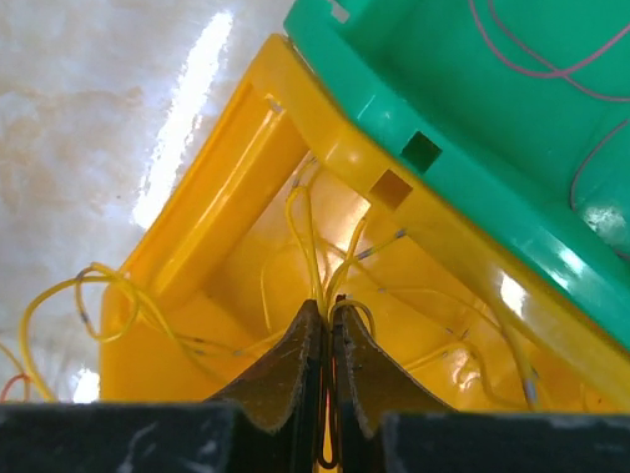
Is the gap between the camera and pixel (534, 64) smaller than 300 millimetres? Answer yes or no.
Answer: yes
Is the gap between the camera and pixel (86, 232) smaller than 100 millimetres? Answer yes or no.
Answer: no
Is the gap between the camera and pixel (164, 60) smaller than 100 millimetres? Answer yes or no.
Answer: no
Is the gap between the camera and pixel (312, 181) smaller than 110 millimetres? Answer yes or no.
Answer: no
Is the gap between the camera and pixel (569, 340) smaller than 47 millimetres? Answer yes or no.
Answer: no
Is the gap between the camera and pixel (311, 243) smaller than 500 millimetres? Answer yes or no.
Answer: yes
